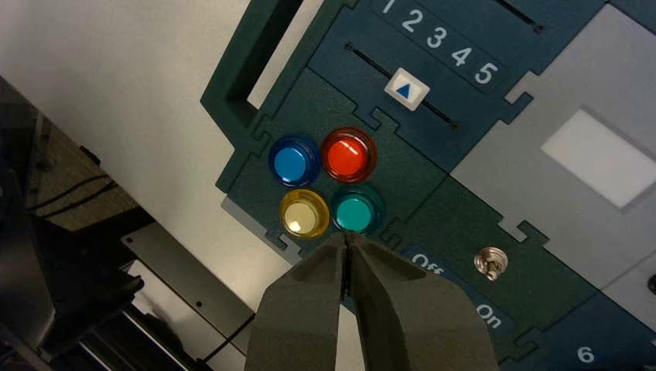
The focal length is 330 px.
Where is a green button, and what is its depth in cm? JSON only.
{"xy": [353, 209], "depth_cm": 19.0}
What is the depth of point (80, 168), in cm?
150.9
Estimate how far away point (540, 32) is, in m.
0.154
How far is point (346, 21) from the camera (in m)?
0.174
